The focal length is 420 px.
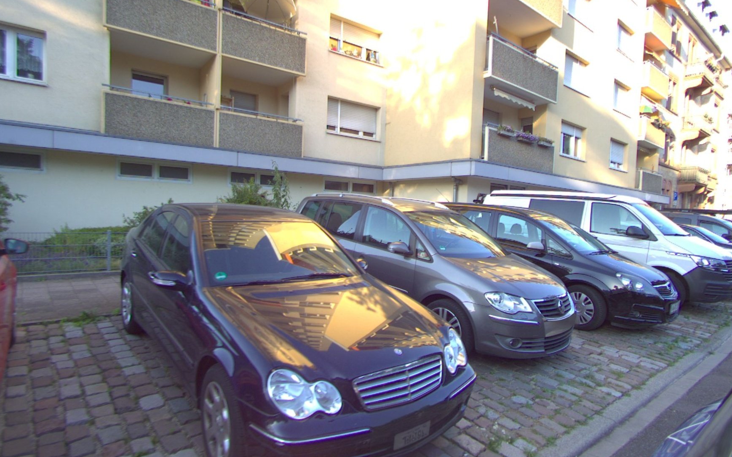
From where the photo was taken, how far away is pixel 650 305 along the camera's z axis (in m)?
5.61

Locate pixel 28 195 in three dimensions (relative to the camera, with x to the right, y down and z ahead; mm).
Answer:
(-8182, -779, 9742)

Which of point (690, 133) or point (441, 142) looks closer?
point (441, 142)

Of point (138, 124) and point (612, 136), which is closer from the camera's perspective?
point (138, 124)

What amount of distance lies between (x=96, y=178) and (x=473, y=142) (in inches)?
429

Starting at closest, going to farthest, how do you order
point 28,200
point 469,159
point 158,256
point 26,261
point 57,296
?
point 158,256 < point 57,296 < point 26,261 < point 28,200 < point 469,159

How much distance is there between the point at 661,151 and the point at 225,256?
28490mm

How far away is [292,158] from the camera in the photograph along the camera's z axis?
43.0ft

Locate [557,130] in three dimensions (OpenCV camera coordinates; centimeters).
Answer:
(753, -372, 1694)

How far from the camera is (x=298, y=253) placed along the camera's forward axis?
4422 mm

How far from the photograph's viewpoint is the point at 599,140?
19.7m

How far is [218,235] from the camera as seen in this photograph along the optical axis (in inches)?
193

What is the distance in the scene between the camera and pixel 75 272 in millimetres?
6624

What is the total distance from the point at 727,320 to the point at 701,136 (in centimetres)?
2985

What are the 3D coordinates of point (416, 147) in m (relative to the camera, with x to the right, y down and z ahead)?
(1.80, -2.81, 15.09)

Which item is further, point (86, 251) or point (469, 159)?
point (469, 159)

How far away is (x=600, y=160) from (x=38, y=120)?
21.2 metres

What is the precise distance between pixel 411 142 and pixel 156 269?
12.8 metres

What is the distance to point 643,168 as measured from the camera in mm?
23054

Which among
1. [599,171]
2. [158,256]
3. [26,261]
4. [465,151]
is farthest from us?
[599,171]

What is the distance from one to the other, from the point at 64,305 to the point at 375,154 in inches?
484

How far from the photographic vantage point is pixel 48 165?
995 cm

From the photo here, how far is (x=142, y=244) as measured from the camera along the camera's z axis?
4051mm
